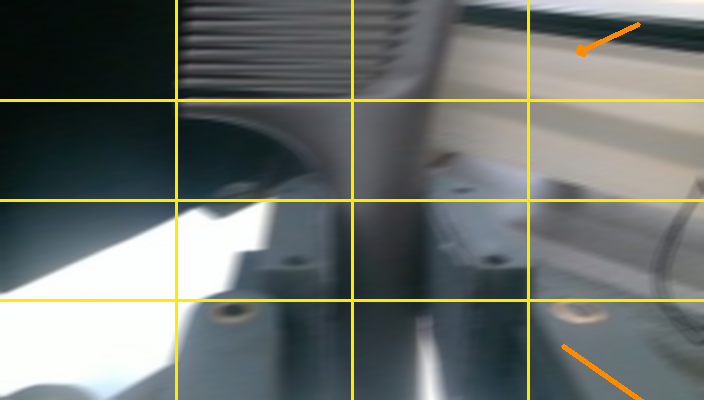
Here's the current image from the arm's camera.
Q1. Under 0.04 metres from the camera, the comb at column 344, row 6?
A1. No

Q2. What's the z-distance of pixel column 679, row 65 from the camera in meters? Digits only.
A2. 1.20

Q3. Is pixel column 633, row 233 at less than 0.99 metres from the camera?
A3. No

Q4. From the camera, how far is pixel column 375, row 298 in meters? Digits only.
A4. 0.09

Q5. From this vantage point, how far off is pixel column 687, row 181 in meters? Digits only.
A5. 1.28

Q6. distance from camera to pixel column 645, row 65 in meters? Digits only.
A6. 1.24

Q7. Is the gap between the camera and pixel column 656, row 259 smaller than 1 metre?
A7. No

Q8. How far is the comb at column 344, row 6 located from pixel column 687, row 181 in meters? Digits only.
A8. 1.41

